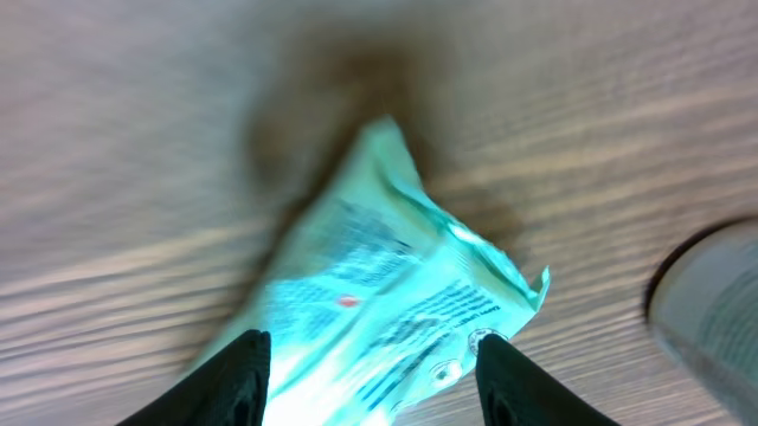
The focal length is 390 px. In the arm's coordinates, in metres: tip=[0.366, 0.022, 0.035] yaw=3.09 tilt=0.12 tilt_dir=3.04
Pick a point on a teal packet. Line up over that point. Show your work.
Teal packet: pixel (391, 289)
Spot straight below the gripper: (364, 284)
Gap right in the image: about 0.009 m
Gap up in the image: about -0.002 m
Image right, in the arm's axes = (cos(yaw), sin(yaw)) = (cos(3.09), sin(3.09)) = (-0.999, 0.052)
Image up, in the arm's axes = (-sin(yaw), cos(yaw)) = (-0.052, -0.999)
Move = gap right * image right + gap up * image up = 0.009 * (-0.999, 0.052) + (-0.002) * (-0.052, -0.999) = (-0.009, 0.002) m
New position = tip + move = (0.366, 0.022) + (-0.009, 0.002) = (0.357, 0.024) m
Distance to move = sqrt((-0.009)^2 + 0.002^2) = 0.009 m
Already lined up (within 0.02 m)? 0.009 < 0.02, so yes
